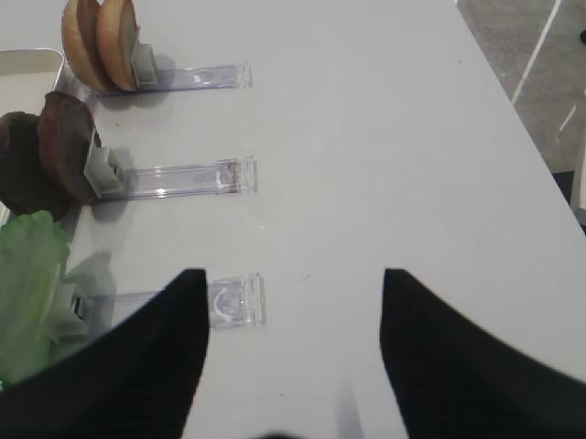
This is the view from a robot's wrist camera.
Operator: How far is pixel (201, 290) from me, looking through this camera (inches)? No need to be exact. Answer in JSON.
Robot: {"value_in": 4}
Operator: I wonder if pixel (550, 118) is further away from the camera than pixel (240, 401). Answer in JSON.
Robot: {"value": true}
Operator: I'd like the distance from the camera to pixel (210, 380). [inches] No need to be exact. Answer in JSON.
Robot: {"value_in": 12}
